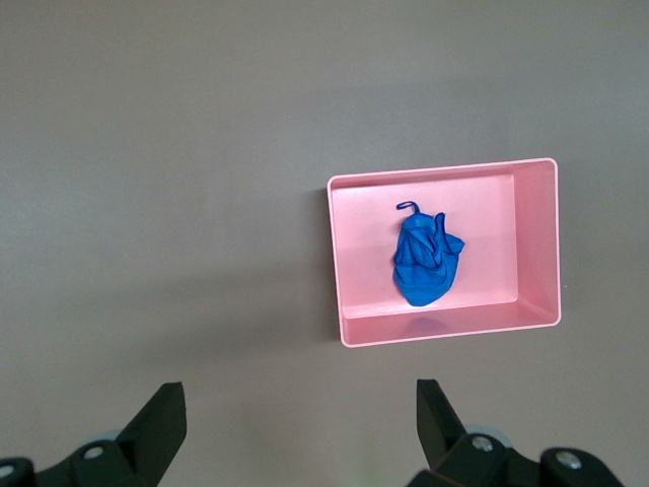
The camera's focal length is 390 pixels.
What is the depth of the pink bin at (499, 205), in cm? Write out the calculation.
Physical span ≈ 33.1 cm
Opposite edges: (335, 262), (558, 243)
Span in the image = √((558 - 335)² + (262 - 243)²) = 224 px
Distance = focal length × physical span / span in the image = 390 × 33.1 / 224 = 57.6 cm
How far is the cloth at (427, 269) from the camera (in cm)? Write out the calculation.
Physical span ≈ 14.5 cm
Opposite edges: (426, 304), (430, 215)
Span in the image = √((430 - 426)² + (304 - 215)²) = 89 px
Distance = focal length × physical span / span in the image = 390 × 14.5 / 89 = 63.5 cm
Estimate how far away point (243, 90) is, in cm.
60.3
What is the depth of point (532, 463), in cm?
10.4
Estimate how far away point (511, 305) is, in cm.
64.8
